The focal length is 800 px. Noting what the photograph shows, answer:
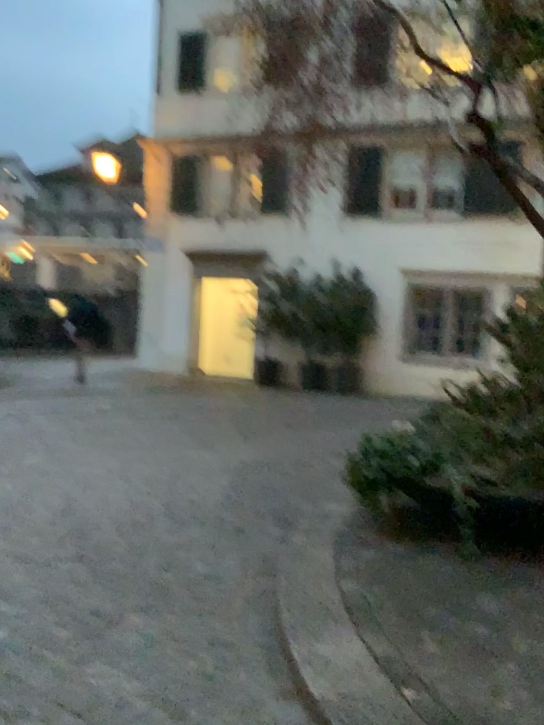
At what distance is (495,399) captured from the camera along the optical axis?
16.2 ft

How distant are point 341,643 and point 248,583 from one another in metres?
1.08

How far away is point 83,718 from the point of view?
2643 millimetres

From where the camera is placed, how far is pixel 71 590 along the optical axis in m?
3.87

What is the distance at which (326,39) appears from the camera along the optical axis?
433 cm

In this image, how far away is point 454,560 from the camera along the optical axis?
14.2 ft

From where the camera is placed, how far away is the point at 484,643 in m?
3.04

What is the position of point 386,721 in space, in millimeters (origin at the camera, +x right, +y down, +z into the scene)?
(353, 1104, 2437)

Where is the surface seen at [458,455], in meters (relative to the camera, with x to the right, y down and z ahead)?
(1.11, 0.56, 4.73)

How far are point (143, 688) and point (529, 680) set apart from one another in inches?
53.6

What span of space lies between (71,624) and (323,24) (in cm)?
329

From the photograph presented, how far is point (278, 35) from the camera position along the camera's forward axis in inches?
165

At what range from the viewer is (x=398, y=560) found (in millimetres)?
4257

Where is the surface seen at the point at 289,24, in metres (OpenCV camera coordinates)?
(0.09, -1.80, 4.23)

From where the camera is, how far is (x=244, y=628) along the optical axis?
350 centimetres
